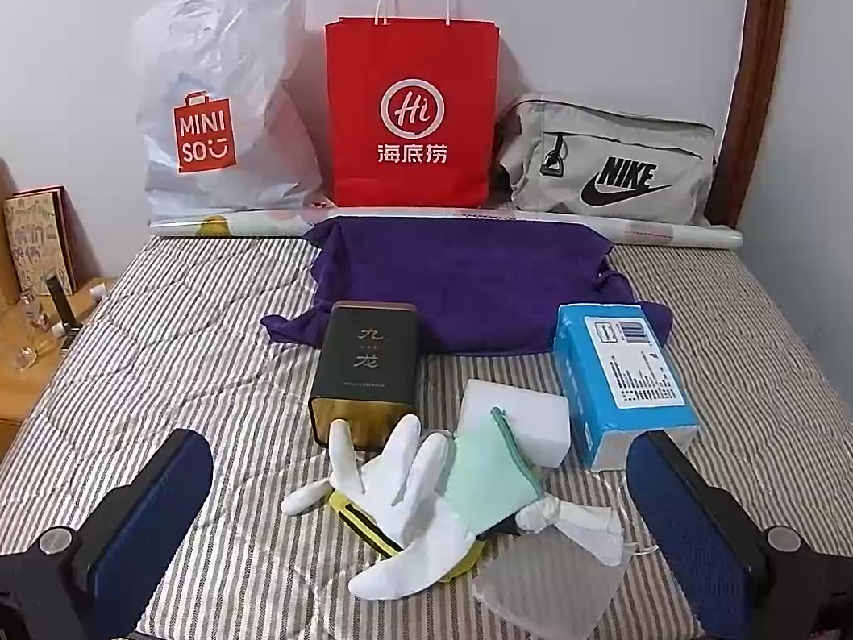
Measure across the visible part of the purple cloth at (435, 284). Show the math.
Real size: about 35.4 cm
Opposite edges: (314, 278), (633, 294)
Size in pixels = sqrt((633 - 314)^2 + (294 - 278)^2) = 319 px
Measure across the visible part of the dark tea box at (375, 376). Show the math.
Real size: about 7.7 cm
Opposite edges: (316, 373), (416, 379)
Size in pixels = sqrt((416 - 316)^2 + (379 - 373)^2) = 100 px
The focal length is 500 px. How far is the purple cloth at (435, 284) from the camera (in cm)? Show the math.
Distance from the camera = focal length * real size / size in pixels = 500 * 35.4 / 319 = 55.5 cm
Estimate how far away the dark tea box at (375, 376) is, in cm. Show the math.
Distance from the camera = focal length * real size / size in pixels = 500 * 7.7 / 100 = 38.5 cm
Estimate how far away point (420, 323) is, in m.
0.461
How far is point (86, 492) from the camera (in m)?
0.322
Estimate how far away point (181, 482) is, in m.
0.091
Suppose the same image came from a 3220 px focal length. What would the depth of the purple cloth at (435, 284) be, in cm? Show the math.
Distance from the camera = focal length * real size / size in pixels = 3220 * 35.4 / 319 = 357.3 cm
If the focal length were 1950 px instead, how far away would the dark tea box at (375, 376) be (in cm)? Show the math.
Distance from the camera = focal length * real size / size in pixels = 1950 * 7.7 / 100 = 150.2 cm
